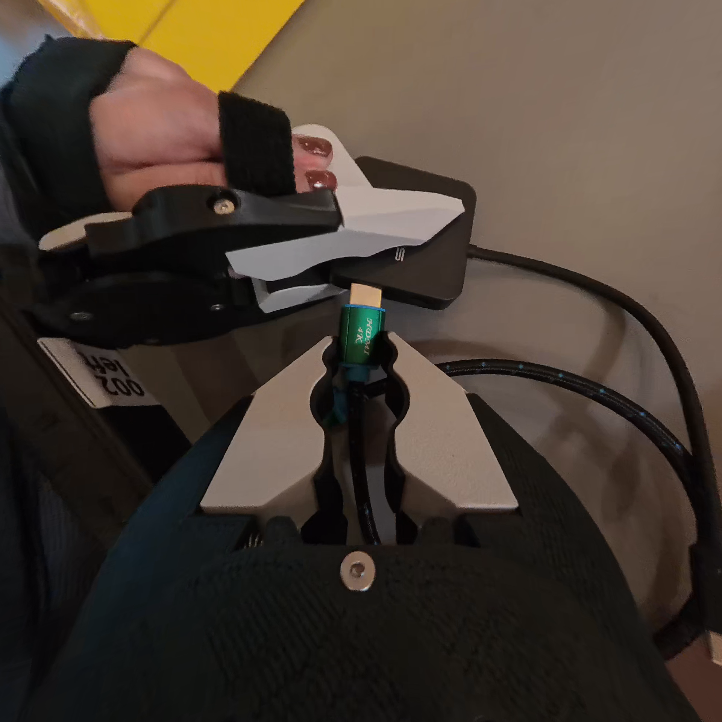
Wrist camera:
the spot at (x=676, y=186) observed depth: 13.4 cm
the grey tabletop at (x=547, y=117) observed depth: 15.3 cm
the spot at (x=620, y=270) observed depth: 13.5 cm
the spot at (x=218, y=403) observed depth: 17.8 cm
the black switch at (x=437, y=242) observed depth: 13.3 cm
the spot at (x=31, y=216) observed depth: 9.3 cm
